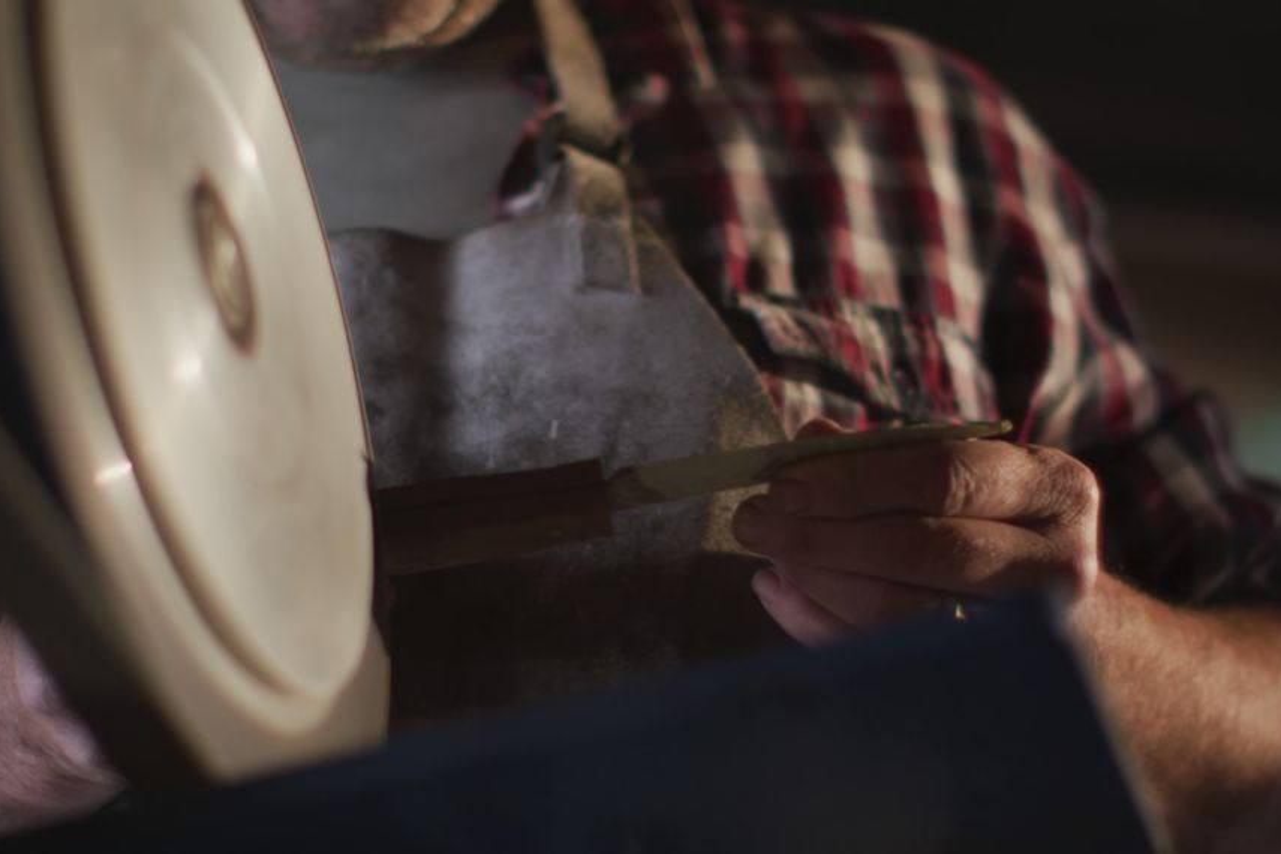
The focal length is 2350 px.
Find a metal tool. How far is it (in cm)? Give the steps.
Pixel: (595, 499)
Endpoints: (381, 537), (1003, 421)
Size in pixels = sqrt((1003 - 381)**2 + (537 - 421)**2) = 633 px
Actual size ~ 20.0 cm
Distance from the camera = focal length * actual size / size in pixels = 2350 * 20.0 / 633 = 74.2 cm
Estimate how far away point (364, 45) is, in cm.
99.2
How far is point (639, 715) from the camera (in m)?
0.562
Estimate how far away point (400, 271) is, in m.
0.894
